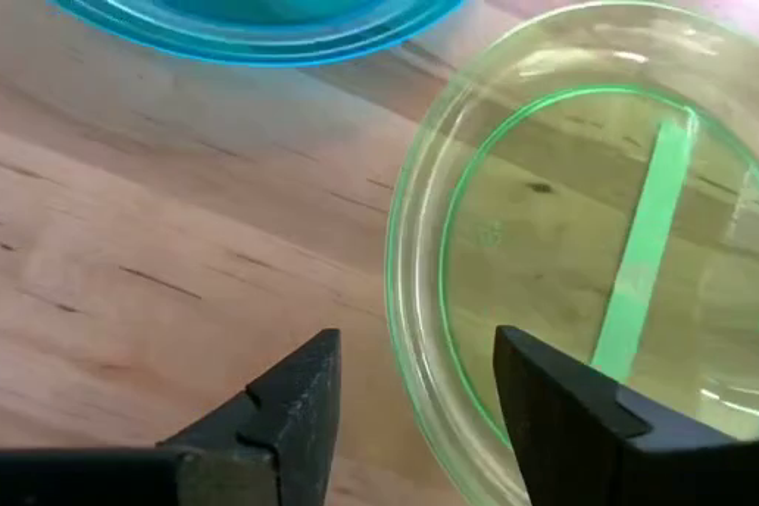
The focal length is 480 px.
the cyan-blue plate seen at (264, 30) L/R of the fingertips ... Left
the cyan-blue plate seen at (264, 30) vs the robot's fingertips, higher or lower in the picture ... Higher
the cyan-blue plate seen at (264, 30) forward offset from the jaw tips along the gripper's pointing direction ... 4 centimetres
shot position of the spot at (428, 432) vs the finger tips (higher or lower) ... Lower
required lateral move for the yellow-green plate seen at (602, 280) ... Right
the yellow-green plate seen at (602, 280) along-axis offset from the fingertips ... 3 centimetres
